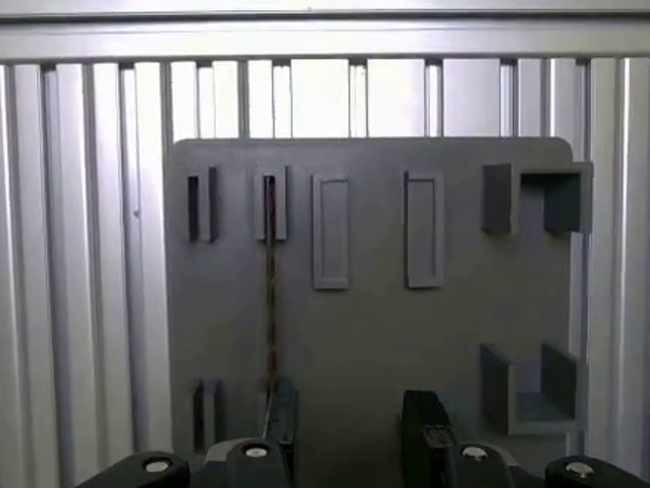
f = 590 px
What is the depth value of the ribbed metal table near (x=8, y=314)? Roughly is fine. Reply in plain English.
Its depth is about 297 millimetres.
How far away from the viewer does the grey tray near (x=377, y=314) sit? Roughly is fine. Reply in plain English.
It's 302 millimetres away.
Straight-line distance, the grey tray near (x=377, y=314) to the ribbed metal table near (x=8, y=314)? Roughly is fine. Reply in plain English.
192 millimetres
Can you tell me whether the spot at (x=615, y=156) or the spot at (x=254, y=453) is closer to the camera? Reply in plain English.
Looks like the spot at (x=254, y=453).
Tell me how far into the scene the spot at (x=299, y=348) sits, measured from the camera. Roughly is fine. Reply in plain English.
302 millimetres or so.
